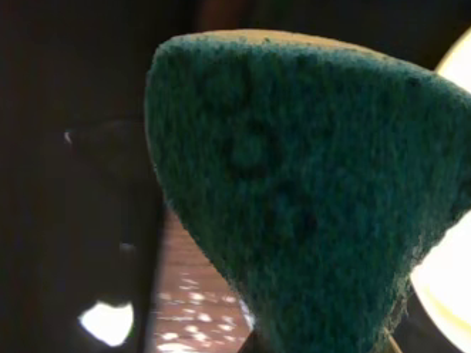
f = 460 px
1. How far does pixel (414, 146) sit from the green sponge at (316, 176) in inches?
0.6 inches
2. is the green sponge at (316, 176) closer than 1 inch to the camera
(A) No
(B) Yes
A
3. Which one is farther, camera-wise: pixel (386, 114) or pixel (166, 311)?
(A) pixel (386, 114)
(B) pixel (166, 311)
B
